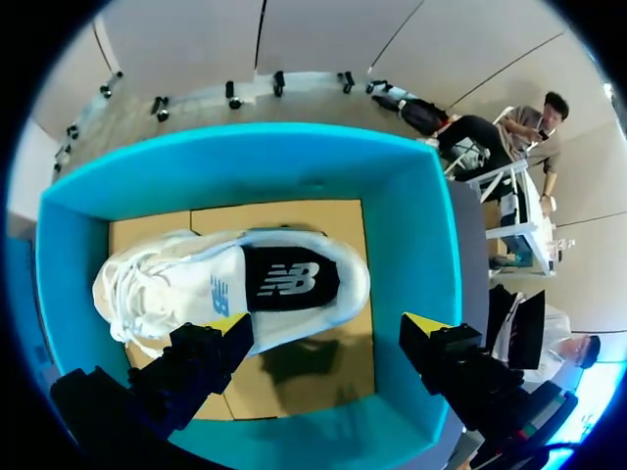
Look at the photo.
<question>Tell me how far into the scene the point at (x=358, y=404) sits, measured from the camera.</question>
<answer>about 219 millimetres</answer>
<question>Figure out whether the point at (x=459, y=273) or the point at (x=278, y=312) is nearer the camera.</question>
<answer>the point at (x=459, y=273)</answer>
<question>From where this photo was taken, how far away is the point at (x=436, y=121)?</question>
<answer>about 1328 millimetres</answer>
<question>Tell me which of the point at (x=248, y=380) and the point at (x=323, y=156) sits nearer to the lens.</question>
<answer>the point at (x=323, y=156)</answer>
<question>What's the camera depth reading for the point at (x=314, y=78)?</question>
<answer>about 1162 millimetres</answer>
